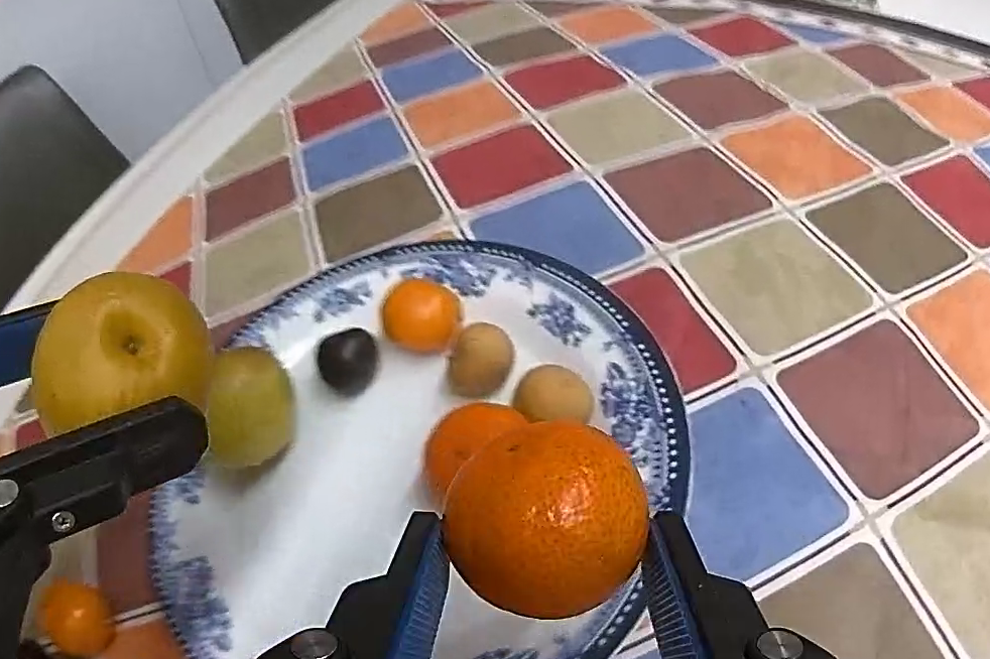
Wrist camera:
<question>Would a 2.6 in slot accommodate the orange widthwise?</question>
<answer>yes</answer>
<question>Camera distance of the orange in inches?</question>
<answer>about 4.2 in</answer>
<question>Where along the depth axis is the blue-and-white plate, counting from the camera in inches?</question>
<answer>about 8.9 in</answer>
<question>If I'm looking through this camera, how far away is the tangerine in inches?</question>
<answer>about 7.0 in</answer>
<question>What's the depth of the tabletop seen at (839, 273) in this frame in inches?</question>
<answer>about 10.4 in</answer>
